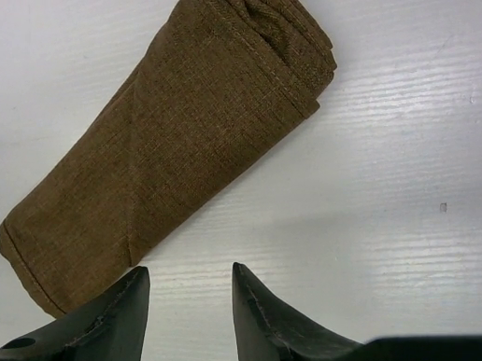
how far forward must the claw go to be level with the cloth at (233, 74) About 100 millimetres.
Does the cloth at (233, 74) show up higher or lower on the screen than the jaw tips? Higher.
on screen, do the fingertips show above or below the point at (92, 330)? Above.
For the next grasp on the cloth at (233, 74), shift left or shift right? Right.
